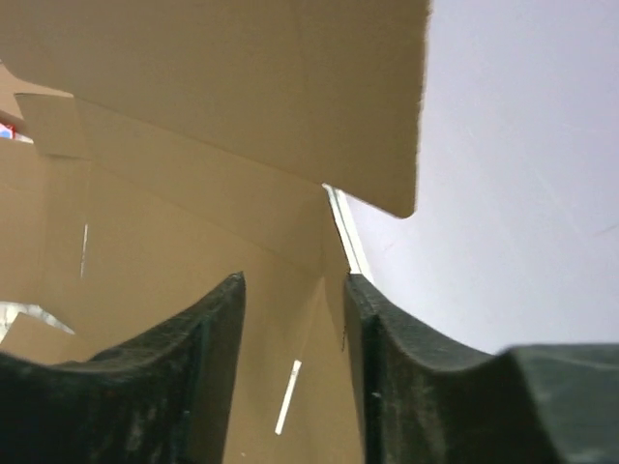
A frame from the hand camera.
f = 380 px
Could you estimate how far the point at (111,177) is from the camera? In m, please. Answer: 0.33 meters
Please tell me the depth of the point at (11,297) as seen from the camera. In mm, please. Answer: 413 millimeters
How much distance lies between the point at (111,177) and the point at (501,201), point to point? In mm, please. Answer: 383 millimeters
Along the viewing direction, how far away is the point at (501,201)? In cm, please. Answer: 40 centimeters
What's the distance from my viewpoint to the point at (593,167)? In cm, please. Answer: 32 centimeters
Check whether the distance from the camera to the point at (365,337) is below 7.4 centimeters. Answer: no
